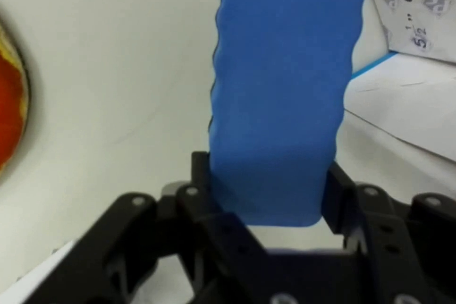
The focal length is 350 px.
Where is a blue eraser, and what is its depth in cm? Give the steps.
Pixel: (290, 16)
Edge pixels: (212, 89), (342, 98)
Size in pixels = sqrt((342 - 212)^2 + (98 - 89)^2) = 130 px
Physical size: about 5.0 cm
Depth = focal length * physical size / size in pixels = 350 * 5.0 / 130 = 13.5 cm
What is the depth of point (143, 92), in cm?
21.9
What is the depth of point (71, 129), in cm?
21.9
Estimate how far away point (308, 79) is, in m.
0.132
